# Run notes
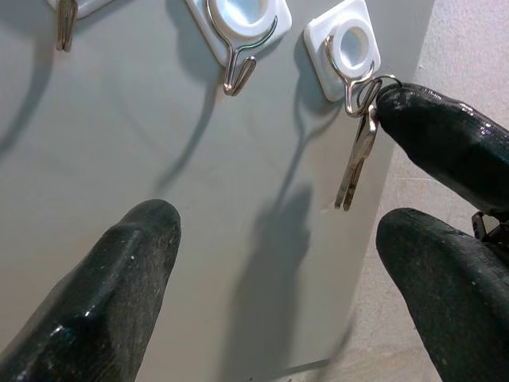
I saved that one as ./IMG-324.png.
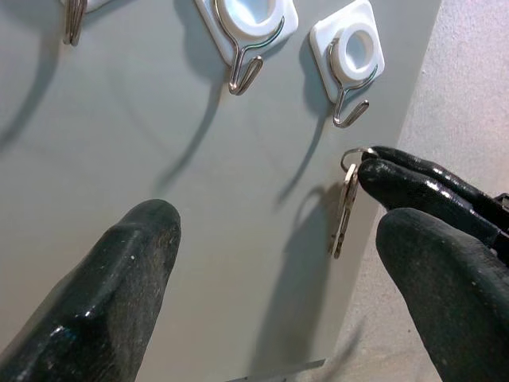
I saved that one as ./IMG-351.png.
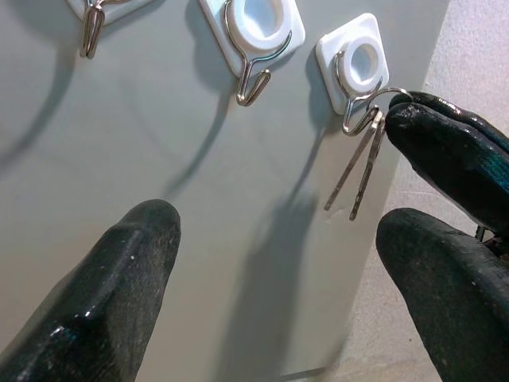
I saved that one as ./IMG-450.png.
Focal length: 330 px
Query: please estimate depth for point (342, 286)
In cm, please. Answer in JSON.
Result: {"value_cm": 23.3}
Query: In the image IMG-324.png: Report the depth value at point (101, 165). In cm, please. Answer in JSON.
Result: {"value_cm": 13.4}
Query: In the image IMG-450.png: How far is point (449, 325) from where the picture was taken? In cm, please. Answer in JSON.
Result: {"value_cm": 6.9}
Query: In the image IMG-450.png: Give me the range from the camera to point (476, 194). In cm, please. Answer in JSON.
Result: {"value_cm": 13.1}
